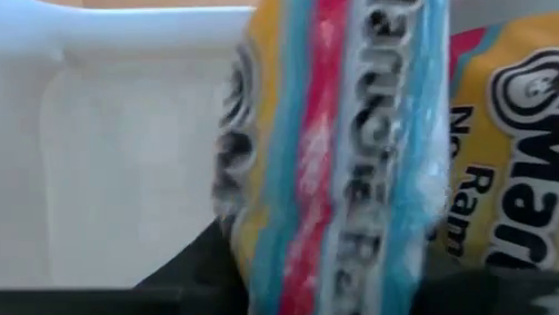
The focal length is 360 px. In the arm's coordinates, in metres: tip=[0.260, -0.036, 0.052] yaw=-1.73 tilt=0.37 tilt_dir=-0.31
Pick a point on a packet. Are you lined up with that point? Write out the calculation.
Packet: pixel (331, 183)
Where the gripper would land: (284, 218)
Gap right in the image: about 0.000 m
Gap up in the image: about 0.014 m
Image right, in the arm's axes = (cos(yaw), sin(yaw)) = (cos(-1.73), sin(-1.73)) = (-0.159, -0.987)
Image up, in the arm's axes = (-sin(yaw), cos(yaw)) = (0.987, -0.159)
Move = gap right * image right + gap up * image up = 0.000 * (-0.159, -0.987) + 0.014 * (0.987, -0.159) = (0.014, -0.002) m
Goal = tip + move = (0.260, -0.036) + (0.014, -0.002) = (0.274, -0.038) m
Length of the move = sqrt(0.014^2 + (-0.002)^2) = 0.014 m
Lined up (within 0.02 m)? 0.014 < 0.02, so yes
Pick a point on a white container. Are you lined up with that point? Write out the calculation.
White container: pixel (60, 95)
Where the gripper would land: (284, 218)
Gap right in the image: about -0.088 m
Gap up in the image: about 0.044 m
Image right, in the arm's axes = (cos(yaw), sin(yaw)) = (cos(-1.73), sin(-1.73)) = (-0.159, -0.987)
Image up, in the arm's axes = (-sin(yaw), cos(yaw)) = (0.987, -0.159)
Move = gap right * image right + gap up * image up = -0.088 * (-0.159, -0.987) + 0.044 * (0.987, -0.159) = (0.057, 0.080) m
Goal = tip + move = (0.260, -0.036) + (0.057, 0.080) = (0.317, 0.044) m
Length of the move = sqrt(0.057^2 + 0.080^2) = 0.098 m
Lined up (within 0.02 m)? 0.098 >= 0.02, so no
